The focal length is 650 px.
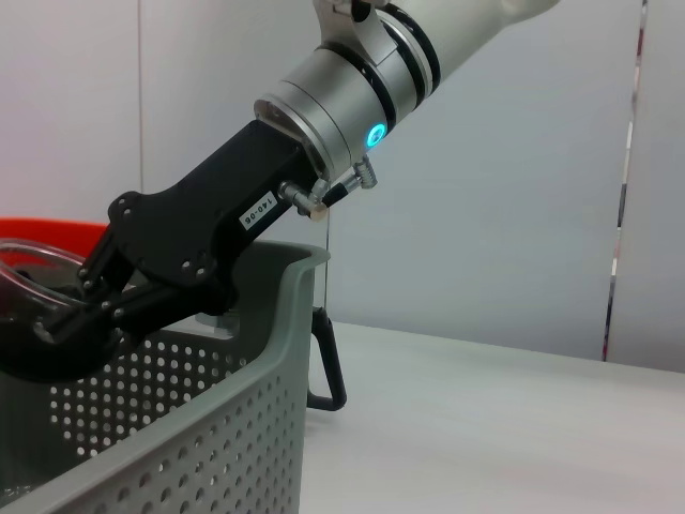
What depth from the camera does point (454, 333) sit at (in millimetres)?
916

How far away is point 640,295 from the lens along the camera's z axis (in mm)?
836

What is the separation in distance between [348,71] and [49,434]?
312 millimetres

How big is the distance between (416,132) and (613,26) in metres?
0.268

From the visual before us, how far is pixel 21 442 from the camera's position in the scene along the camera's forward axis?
0.444 metres

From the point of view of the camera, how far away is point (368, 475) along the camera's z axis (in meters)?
0.501

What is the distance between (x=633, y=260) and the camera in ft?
2.731

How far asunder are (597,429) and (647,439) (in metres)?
0.041

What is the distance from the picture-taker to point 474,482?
49.8cm

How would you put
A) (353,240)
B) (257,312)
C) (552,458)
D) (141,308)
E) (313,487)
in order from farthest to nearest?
(353,240) > (552,458) > (313,487) > (257,312) > (141,308)

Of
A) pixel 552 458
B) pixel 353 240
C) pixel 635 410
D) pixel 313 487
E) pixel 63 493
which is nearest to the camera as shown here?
pixel 63 493

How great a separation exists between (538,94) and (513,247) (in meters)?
0.199

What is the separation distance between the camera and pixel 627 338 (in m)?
0.848

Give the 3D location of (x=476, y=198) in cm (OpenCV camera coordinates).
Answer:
(19.1, -8.5, 87.9)

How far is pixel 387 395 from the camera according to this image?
66.7 cm

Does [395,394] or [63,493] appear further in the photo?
[395,394]

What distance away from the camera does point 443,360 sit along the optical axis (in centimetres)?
78.4

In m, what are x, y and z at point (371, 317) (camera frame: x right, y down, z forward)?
(0.054, 0.082, 0.950)

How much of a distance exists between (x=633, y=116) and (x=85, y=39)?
0.736m

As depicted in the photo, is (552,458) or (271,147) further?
(552,458)

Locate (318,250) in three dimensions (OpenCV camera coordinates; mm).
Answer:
(-9, -6, 353)

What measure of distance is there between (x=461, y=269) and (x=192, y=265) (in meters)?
0.636

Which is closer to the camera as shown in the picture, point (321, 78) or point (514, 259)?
point (321, 78)
